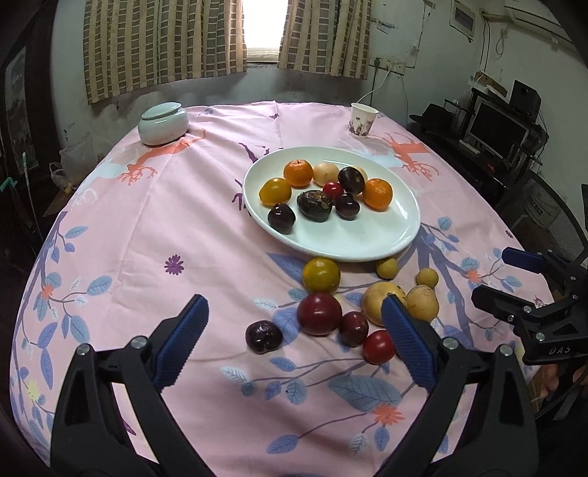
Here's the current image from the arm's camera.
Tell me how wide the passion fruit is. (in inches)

Roughly 1.8 inches.

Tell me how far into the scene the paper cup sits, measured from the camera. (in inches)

Roughly 19.4 inches.

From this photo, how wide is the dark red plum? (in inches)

Roughly 1.6 inches.

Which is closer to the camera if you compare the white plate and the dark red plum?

The dark red plum.

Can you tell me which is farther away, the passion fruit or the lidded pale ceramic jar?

The lidded pale ceramic jar.

